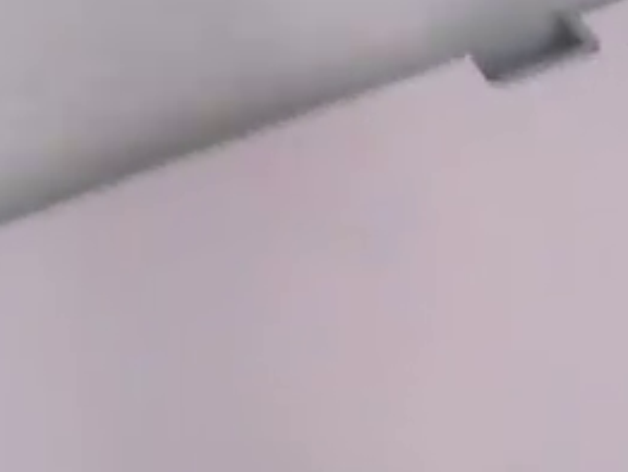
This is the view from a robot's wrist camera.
<question>Find how much deeper the notch at 533,51 is than the surface at 509,252 in this image. In metres, please.</question>
<answer>0.100 metres.</answer>
<question>In this picture, how far from the camera is the surface at 65,305 (metres)?</question>
<answer>0.459 metres.</answer>
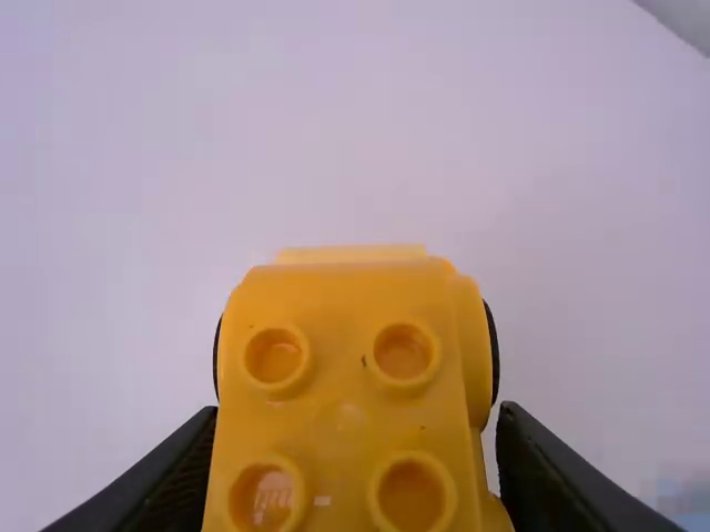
<question>In this picture, how far from the camera is the taxi at 338,366 (metres)?</question>
<answer>0.071 metres.</answer>
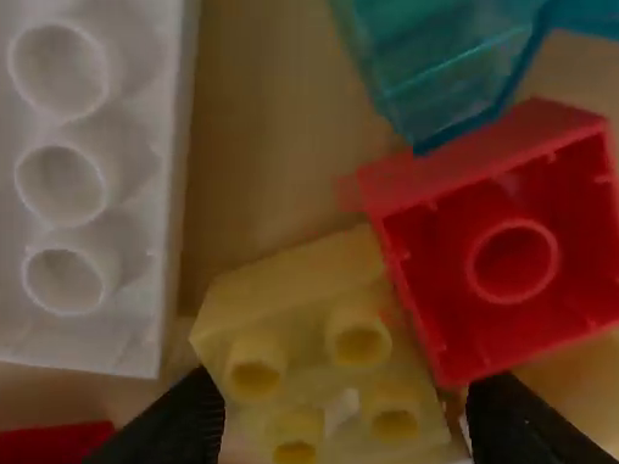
<question>In this picture, how far from the camera is the surface at 140,76 (metres)?</question>
<answer>0.068 metres.</answer>
